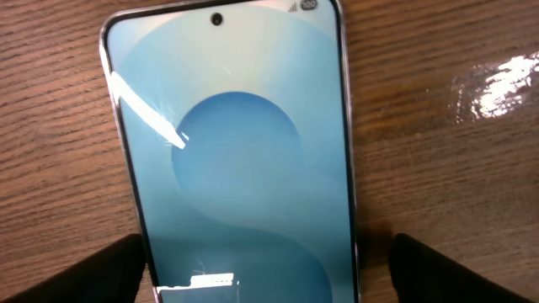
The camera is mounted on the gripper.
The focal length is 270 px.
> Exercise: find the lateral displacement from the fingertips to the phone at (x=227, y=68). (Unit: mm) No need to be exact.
Left 12 mm.
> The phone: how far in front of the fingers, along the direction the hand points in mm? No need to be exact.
Around 14 mm.
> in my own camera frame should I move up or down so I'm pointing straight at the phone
Up.
